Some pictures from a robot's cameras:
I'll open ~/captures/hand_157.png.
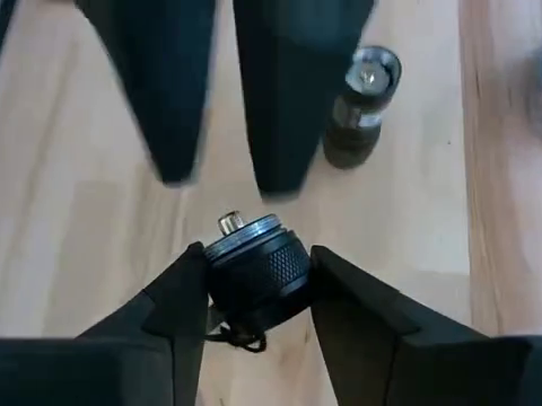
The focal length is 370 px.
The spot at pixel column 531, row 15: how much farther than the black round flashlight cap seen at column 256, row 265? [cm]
18.7 centimeters
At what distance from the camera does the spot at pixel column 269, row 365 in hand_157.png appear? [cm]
22.5 centimeters
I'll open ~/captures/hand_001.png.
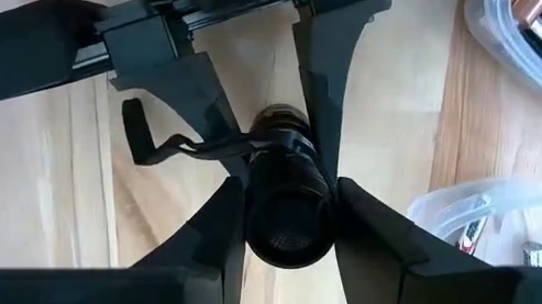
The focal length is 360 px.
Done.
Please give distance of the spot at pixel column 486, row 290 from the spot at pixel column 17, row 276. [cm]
5.1 centimeters
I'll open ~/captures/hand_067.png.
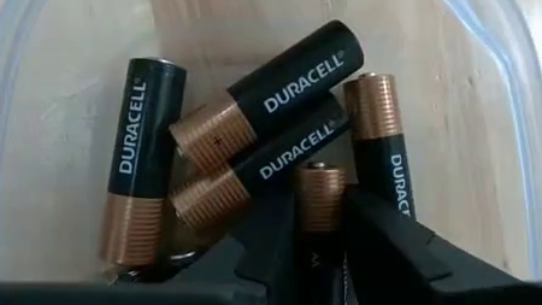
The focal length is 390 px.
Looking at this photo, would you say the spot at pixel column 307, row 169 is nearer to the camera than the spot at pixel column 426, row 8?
yes
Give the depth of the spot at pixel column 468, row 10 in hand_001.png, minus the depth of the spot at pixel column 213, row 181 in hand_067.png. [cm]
7.8 centimeters
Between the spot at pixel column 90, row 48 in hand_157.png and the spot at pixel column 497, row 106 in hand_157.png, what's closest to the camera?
the spot at pixel column 497, row 106 in hand_157.png
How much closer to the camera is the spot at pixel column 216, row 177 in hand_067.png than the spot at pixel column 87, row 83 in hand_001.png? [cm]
9.2 centimeters
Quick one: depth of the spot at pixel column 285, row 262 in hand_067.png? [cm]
7.6 centimeters
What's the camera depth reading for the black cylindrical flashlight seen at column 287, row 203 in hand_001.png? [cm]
8.8 centimeters
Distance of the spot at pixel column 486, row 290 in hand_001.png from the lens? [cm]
4.3 centimeters
